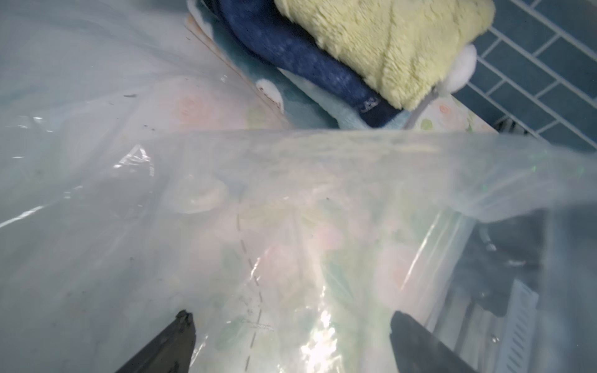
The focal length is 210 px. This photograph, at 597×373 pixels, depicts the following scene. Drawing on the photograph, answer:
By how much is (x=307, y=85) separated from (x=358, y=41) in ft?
0.226

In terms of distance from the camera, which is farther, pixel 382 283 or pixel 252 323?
pixel 382 283

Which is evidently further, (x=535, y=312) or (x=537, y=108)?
(x=537, y=108)

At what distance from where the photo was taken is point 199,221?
23.3 centimetres

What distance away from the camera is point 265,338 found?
0.209m

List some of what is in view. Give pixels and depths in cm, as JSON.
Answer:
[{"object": "round white valve", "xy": [194, 196], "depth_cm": 24.1}]

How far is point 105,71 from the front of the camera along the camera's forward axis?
0.271 metres

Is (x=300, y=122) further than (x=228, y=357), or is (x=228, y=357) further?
(x=300, y=122)

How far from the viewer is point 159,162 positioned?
245 mm

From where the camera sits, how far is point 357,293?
0.808 feet

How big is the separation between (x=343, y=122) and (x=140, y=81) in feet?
0.894

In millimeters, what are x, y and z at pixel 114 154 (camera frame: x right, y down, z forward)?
(-202, -46, 237)

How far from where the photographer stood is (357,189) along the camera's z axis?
0.298 metres

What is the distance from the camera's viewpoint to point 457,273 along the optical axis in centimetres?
28.7

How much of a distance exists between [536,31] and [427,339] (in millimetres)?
525

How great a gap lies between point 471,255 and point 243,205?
33.2cm

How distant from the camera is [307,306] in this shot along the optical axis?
0.750 ft

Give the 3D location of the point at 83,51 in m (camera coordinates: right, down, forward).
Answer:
(-0.274, -0.180, 0.273)
